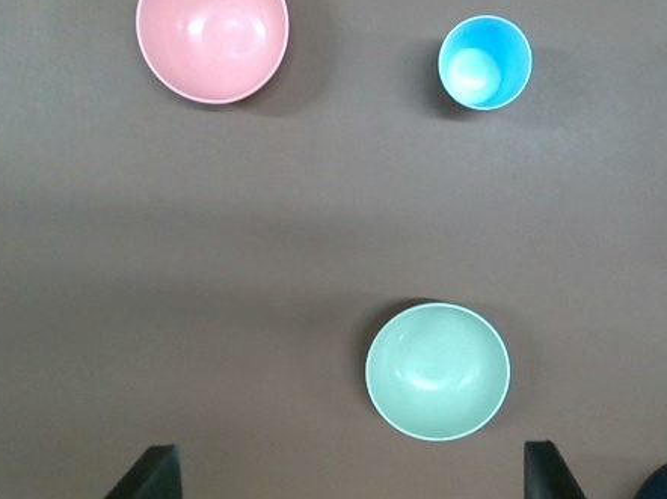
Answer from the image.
Would you say the green bowl located at 438,364 is less than 720 millimeters from the gripper's fingertips?

yes

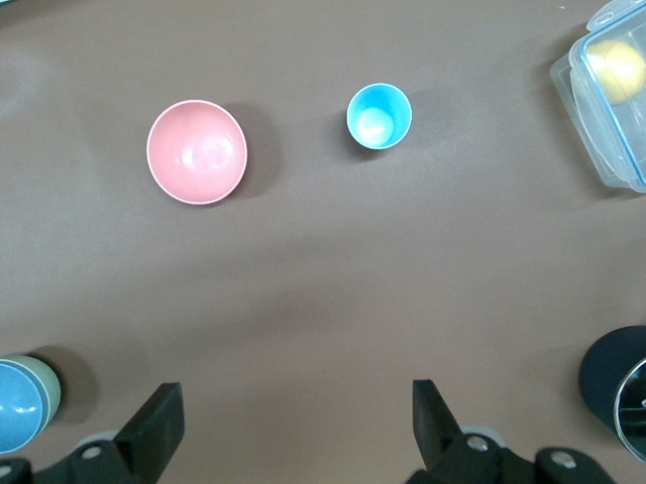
Would you say the blue bowl located at 380,111 is less than 300 millimeters from the gripper's fingertips?

no

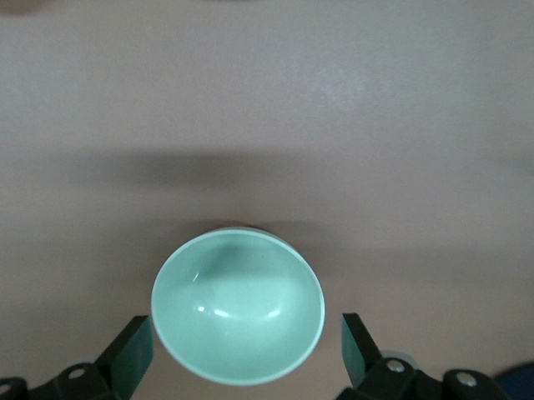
Would you say the green bowl located at 238,302 is less than 63 millimeters from the gripper's fingertips?

no

